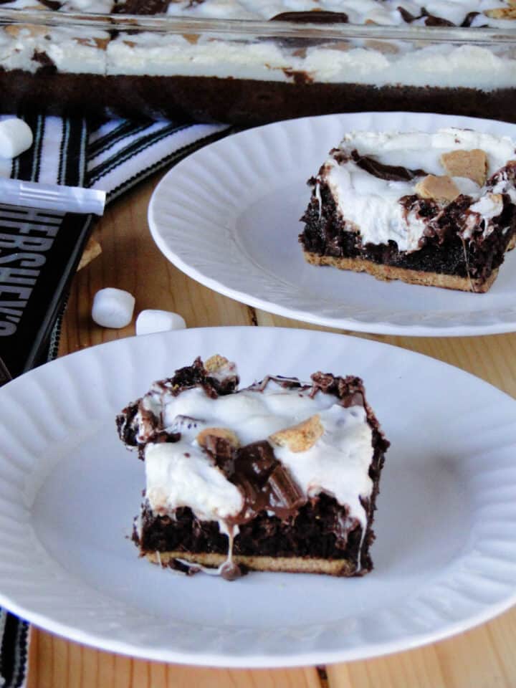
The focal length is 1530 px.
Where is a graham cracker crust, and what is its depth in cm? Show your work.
Position in the image: (259, 562)
Endpoints: (144, 555), (355, 569)
Span in the image = √((355 - 144)² + (569 - 555)²) = 211 px
Physical span ≈ 5.7 cm
Distance from the camera = focal length × physical span / span in the image = 1530 × 5.7 / 211 = 41.3 cm
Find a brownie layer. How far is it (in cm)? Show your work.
Position in the image: (267, 534)
Endpoints: (134, 536), (373, 534)
Span in the image = √((373 - 134)² + (536 - 534)²) = 239 px
Physical span ≈ 6.4 cm
Distance from the camera = focal length × physical span / span in the image = 1530 × 6.4 / 239 = 41.0 cm
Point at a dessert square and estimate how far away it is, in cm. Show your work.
Position in the image: (256, 471)
Endpoints: (121, 439), (377, 489)
Span in the image = √((377 - 121)² + (489 - 439)²) = 261 px
Physical span ≈ 7.0 cm
Distance from the camera = focal length × physical span / span in the image = 1530 × 7.0 / 261 = 41.0 cm
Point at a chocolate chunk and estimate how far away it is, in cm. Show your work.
Position in the image: (312, 17)
Endpoints: (271, 17), (347, 18)
Span in the image = √((347 - 271)² + (18 - 17)²) = 76 px
Physical span ≈ 3.3 cm
Distance from the camera = focal length × physical span / span in the image = 1530 × 3.3 / 76 = 66.4 cm
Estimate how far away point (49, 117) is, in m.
0.687
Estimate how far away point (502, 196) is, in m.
0.549
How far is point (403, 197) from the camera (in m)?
0.548
